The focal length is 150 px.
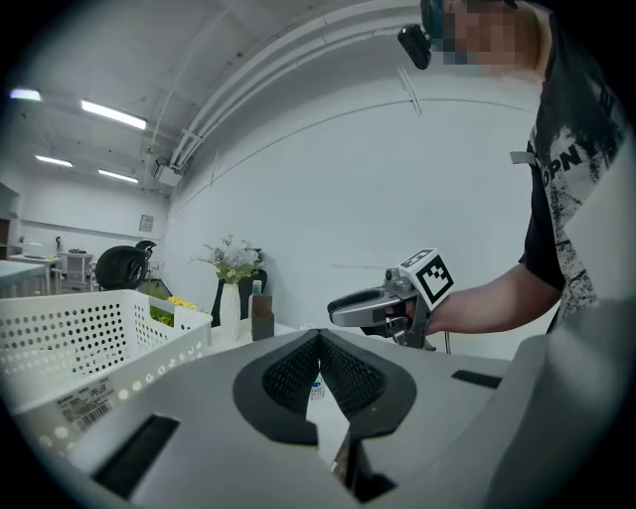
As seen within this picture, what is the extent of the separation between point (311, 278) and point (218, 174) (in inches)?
81.28

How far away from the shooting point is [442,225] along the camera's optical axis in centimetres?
57.6

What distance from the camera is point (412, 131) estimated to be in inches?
25.09

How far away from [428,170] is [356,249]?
0.572m

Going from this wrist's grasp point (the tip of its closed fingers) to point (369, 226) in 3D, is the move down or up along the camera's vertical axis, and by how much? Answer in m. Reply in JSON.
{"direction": "up", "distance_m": 0.211}

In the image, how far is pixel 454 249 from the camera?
21.46 inches

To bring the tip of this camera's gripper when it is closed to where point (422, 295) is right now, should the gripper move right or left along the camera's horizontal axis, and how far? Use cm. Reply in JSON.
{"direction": "right", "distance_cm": 13.4}

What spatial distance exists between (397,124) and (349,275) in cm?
97.3

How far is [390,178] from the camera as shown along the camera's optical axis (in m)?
0.707

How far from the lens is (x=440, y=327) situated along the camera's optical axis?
19.1 centimetres

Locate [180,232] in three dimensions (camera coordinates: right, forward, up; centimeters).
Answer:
(-290.4, 251.0, 51.3)

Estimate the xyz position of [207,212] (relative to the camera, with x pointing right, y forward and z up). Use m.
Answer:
(-1.535, 1.774, 0.614)

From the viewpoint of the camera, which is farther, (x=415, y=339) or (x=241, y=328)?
(x=241, y=328)

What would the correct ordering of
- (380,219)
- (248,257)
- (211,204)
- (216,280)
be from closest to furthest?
(248,257)
(380,219)
(216,280)
(211,204)

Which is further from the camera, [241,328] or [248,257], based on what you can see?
[241,328]

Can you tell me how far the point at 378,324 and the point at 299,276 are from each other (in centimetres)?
76.8

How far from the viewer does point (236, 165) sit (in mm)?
1495

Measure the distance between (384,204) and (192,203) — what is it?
3.165m

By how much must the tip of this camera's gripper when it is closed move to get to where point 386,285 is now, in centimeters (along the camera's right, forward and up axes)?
(11.6, 14.6, 0.0)

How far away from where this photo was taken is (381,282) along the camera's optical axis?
70.2cm

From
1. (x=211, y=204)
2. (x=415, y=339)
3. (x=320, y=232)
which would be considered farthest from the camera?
(x=211, y=204)

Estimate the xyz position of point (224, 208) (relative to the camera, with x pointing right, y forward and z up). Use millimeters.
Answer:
(-1065, 1510, 549)

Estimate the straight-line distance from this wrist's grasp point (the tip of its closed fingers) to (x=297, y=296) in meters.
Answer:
0.859

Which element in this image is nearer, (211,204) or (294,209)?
(294,209)

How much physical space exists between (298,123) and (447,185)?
4.128ft

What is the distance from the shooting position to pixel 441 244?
576 millimetres

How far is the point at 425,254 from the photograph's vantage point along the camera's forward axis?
0.657 feet
